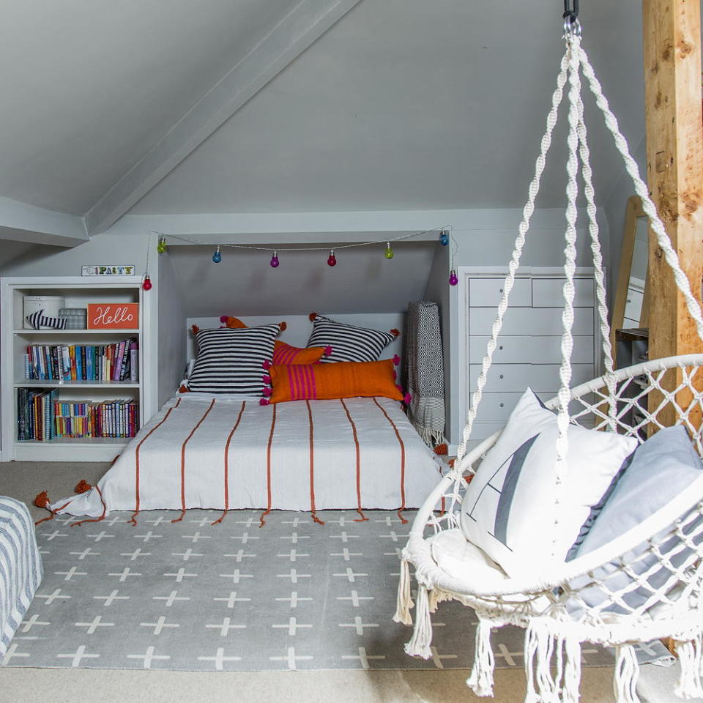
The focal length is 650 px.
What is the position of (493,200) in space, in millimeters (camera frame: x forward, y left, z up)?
(3881, -847, 899)

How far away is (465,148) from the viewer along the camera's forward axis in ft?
11.2

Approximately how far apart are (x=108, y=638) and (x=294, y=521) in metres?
1.08

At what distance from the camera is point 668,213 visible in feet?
6.37

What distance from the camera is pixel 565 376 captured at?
4.54ft

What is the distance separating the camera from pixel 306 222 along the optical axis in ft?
12.9

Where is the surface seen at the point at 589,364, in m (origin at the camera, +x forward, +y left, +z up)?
(3.98, -1.45, -0.08)

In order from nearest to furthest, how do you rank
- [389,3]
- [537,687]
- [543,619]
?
[543,619]
[537,687]
[389,3]

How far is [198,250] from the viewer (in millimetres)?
4234

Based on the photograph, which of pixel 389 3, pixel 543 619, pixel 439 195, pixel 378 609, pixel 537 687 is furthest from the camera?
pixel 439 195

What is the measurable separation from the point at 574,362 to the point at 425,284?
1180mm

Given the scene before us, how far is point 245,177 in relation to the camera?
11.8ft

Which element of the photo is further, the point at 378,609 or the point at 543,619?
the point at 378,609

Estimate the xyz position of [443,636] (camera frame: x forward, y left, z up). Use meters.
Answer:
(1.99, -0.28, -0.87)

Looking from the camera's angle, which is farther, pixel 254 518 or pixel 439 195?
pixel 439 195

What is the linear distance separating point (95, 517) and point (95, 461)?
1.11m

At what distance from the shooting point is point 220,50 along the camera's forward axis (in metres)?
2.64

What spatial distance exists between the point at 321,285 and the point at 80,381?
5.56 feet

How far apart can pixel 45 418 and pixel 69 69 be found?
2.55 metres

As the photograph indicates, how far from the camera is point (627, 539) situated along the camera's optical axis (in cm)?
117

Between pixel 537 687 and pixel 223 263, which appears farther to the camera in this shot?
pixel 223 263

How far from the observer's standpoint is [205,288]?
455 centimetres

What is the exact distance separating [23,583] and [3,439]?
2136 millimetres
